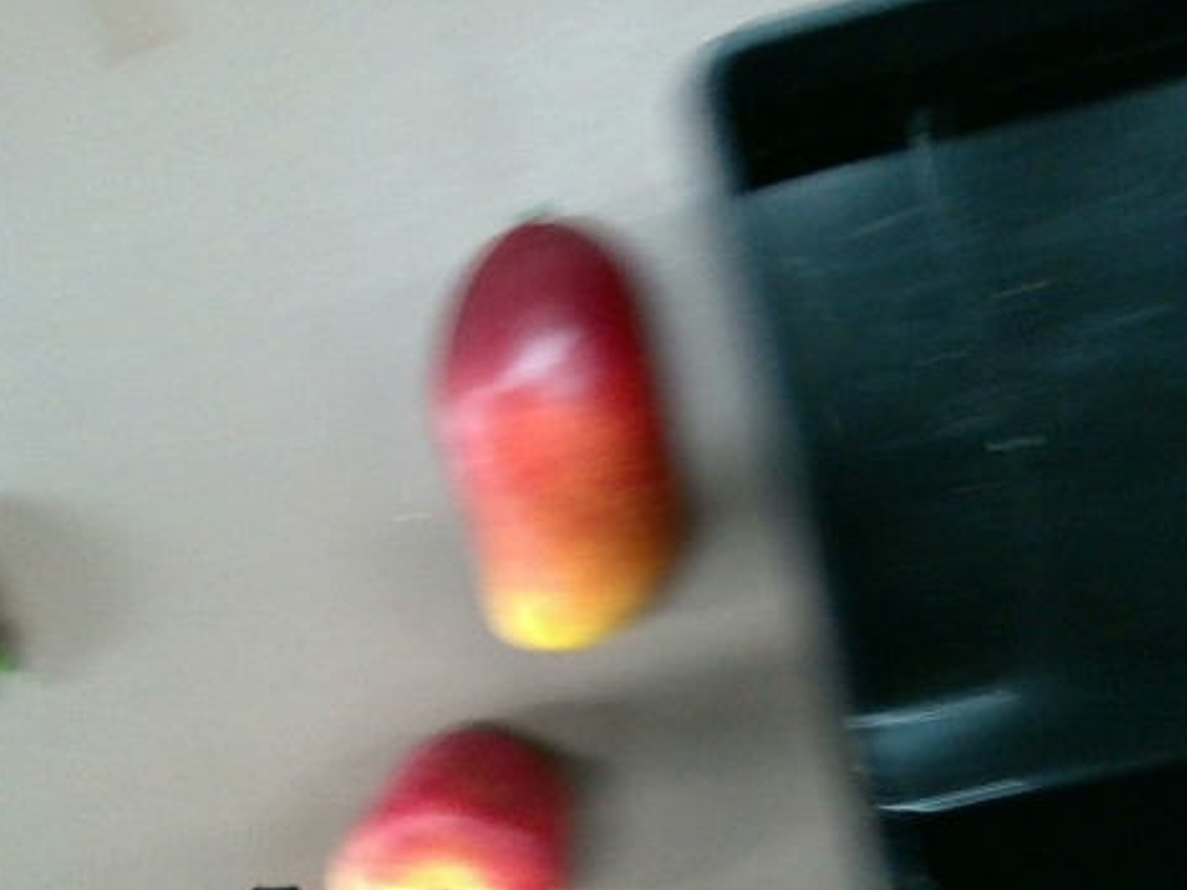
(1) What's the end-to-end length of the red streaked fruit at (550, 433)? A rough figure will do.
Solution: ~11 centimetres
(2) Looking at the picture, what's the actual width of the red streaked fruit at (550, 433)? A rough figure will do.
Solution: ~6 centimetres
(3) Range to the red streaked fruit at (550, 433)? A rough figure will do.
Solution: ~25 centimetres
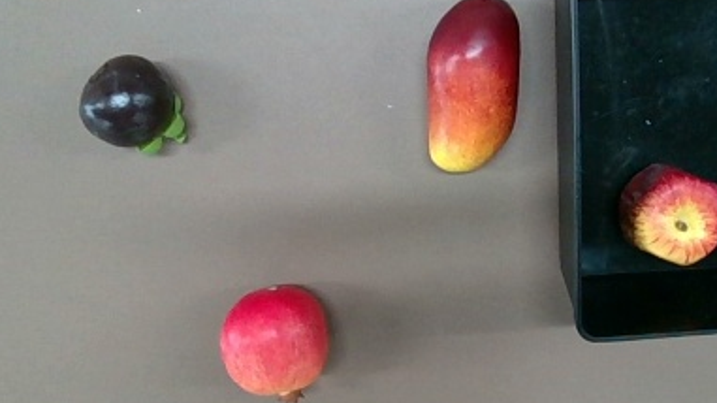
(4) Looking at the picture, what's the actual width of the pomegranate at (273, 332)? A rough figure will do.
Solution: ~8 centimetres
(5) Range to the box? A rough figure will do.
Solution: ~54 centimetres
